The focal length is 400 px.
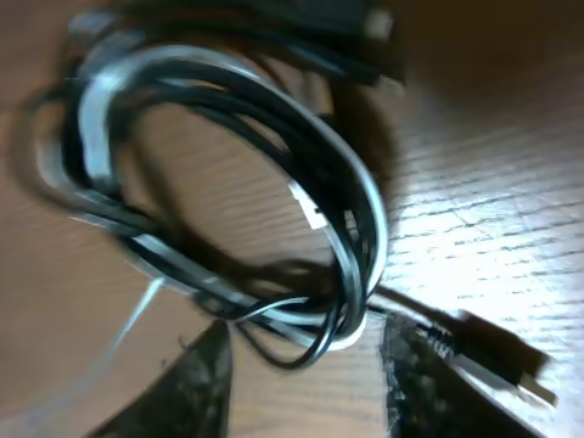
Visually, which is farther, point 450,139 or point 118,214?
point 118,214

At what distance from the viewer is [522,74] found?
0.322 ft

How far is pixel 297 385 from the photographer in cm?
18.7

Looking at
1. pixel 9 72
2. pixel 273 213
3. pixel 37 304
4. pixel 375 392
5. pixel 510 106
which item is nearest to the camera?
pixel 375 392

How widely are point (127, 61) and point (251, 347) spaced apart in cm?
13.2

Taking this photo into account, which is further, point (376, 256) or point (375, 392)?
point (376, 256)

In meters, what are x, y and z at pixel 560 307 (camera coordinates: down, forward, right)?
(0.027, 0.121, 0.084)

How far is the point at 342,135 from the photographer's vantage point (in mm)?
124

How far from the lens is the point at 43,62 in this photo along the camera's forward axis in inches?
6.28

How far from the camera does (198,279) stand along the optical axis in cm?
16.6

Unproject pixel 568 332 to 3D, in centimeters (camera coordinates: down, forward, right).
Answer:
(3.6, 12.3, 8.8)

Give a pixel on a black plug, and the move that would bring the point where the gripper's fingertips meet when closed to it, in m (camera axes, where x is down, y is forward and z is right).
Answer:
(497,357), offset (0.014, 0.043, 0.071)

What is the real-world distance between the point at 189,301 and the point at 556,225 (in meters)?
0.15

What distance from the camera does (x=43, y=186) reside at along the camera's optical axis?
0.20 metres

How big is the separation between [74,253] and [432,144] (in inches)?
7.38

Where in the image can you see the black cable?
(276,134)

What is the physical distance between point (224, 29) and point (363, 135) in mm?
55

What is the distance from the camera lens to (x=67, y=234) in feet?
0.68

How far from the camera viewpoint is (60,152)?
0.14 metres
